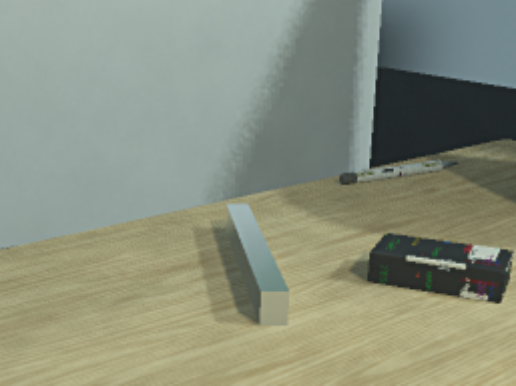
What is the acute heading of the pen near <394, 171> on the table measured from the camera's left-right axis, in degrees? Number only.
31
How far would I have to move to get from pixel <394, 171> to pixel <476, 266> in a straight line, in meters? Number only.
0.233
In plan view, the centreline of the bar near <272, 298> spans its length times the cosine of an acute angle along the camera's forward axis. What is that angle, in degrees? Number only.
9
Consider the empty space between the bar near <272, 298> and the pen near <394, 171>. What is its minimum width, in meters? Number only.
0.128
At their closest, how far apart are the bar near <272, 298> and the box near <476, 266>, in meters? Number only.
0.051
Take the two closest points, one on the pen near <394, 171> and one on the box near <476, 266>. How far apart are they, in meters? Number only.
0.159
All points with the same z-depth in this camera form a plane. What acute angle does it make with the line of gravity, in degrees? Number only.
16
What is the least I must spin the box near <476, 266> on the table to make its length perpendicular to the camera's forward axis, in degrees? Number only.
22
